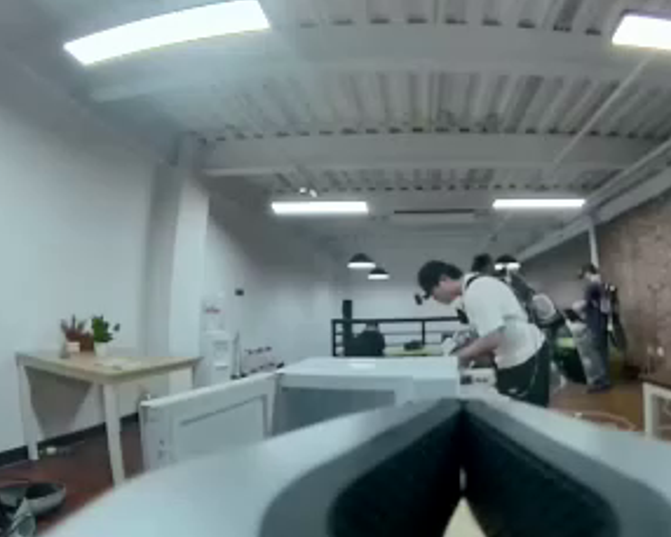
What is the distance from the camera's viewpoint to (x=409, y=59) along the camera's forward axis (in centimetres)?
184.8

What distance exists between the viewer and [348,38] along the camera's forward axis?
6.334ft

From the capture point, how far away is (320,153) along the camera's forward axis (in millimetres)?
3483

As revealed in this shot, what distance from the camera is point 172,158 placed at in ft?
11.842

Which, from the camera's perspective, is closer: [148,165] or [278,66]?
[278,66]

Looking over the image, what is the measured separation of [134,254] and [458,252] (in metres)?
4.096

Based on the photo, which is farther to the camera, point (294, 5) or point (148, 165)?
point (148, 165)

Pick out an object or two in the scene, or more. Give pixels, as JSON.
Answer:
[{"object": "microwave", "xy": [336, 395]}]

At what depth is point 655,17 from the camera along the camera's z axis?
2.732 ft

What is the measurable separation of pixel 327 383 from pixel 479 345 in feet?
3.566

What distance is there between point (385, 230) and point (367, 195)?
0.651 meters

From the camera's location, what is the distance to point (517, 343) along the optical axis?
1.601 meters

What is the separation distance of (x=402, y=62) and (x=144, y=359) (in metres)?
2.492

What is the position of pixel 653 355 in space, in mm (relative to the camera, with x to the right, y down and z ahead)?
(3498, 1134, 2950)

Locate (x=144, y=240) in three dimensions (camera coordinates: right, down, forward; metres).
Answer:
(-1.827, -0.233, 3.410)

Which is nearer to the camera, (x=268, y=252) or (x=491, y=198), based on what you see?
(x=491, y=198)

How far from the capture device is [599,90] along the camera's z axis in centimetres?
210.9

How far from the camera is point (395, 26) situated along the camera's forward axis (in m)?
1.864
